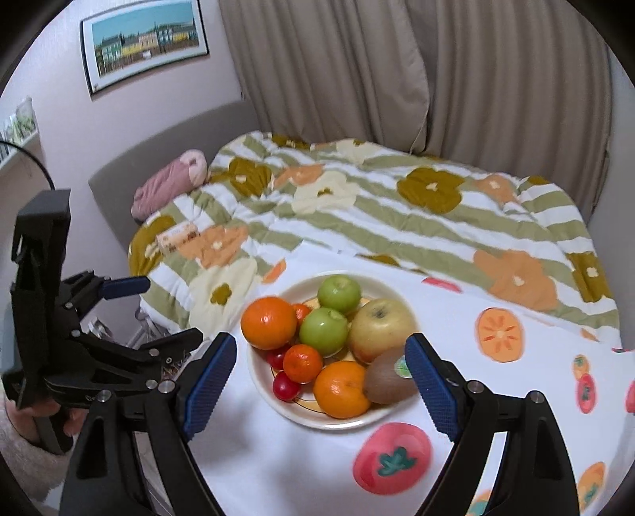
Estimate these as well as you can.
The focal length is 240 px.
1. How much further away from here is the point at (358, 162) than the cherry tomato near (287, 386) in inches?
roughly 33 inches
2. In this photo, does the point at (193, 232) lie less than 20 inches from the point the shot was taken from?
no
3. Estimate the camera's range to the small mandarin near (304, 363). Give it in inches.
roughly 9 inches
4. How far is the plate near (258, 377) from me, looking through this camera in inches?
roughly 9 inches
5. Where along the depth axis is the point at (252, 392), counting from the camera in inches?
roughly 10 inches
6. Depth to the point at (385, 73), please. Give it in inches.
roughly 31 inches
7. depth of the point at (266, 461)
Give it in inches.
roughly 8 inches
